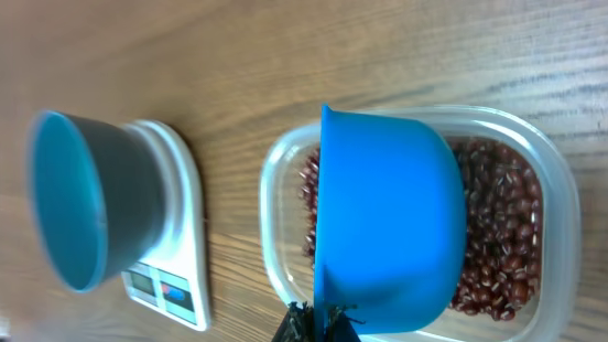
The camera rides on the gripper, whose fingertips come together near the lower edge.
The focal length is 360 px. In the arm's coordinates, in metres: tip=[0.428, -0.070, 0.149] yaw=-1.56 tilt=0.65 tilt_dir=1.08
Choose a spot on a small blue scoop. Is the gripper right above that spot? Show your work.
Small blue scoop: at (390, 230)
Going straight down, the gripper lands at: (354, 306)
Error right in the picture ~ 0.007 m
Error up in the picture ~ 0.022 m
Picture right, in the arm's axes = (cos(yaw), sin(yaw)) = (cos(-1.56), sin(-1.56)) = (0.011, -1.000)
Picture up, in the arm's axes = (-sin(yaw), cos(yaw)) = (1.000, 0.011)
Move = error right * picture right + error up * picture up = 0.007 * (0.011, -1.000) + 0.022 * (1.000, 0.011) = (0.022, -0.007) m
Target = tip + move = (0.428, -0.070) + (0.022, -0.007) = (0.450, -0.077) m
Distance to move = sqrt(0.022**2 + (-0.007)**2) = 0.023 m
Lined up (within 0.02 m)? 0.023 >= 0.02, so no
